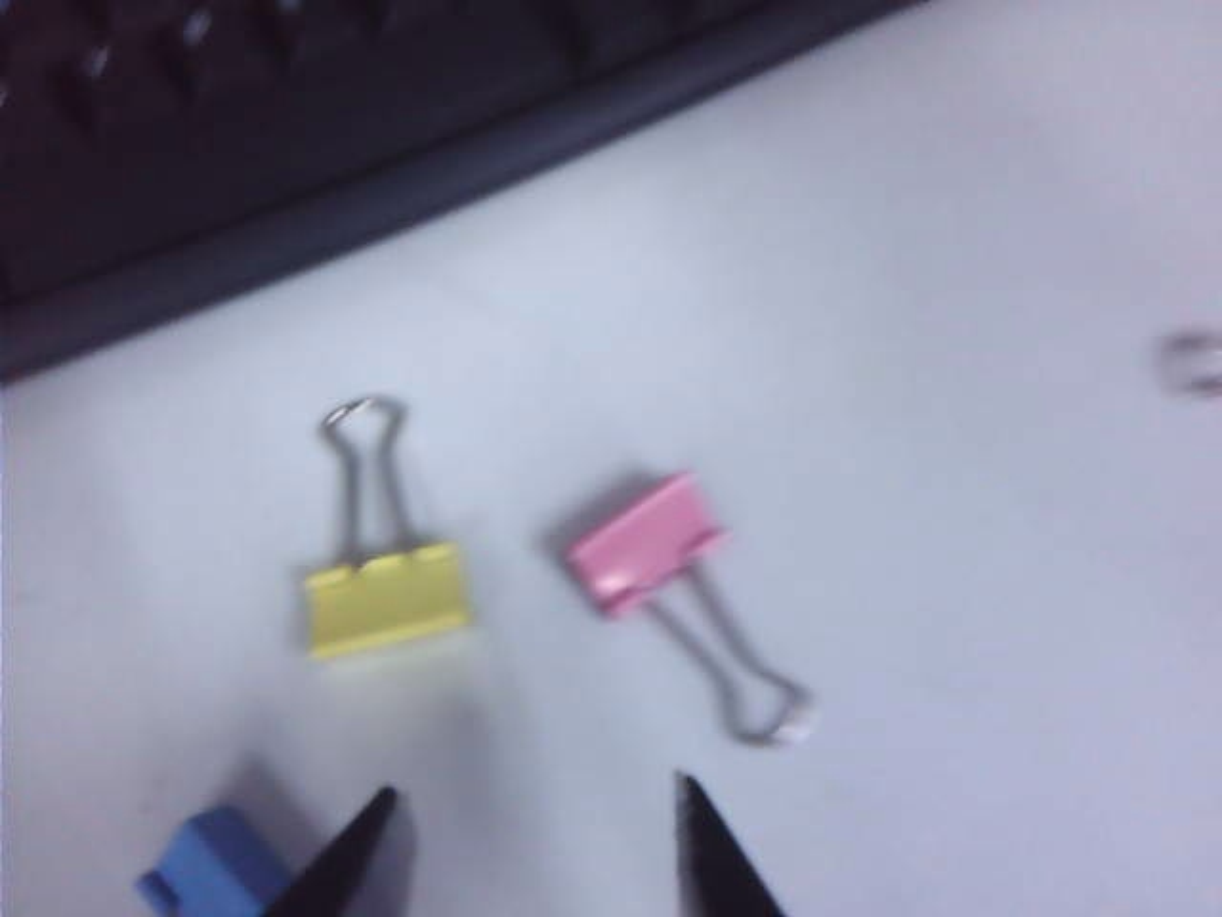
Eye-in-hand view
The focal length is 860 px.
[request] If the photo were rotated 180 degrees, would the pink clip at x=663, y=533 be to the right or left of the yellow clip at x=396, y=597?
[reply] left
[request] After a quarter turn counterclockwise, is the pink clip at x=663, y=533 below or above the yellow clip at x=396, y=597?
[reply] above
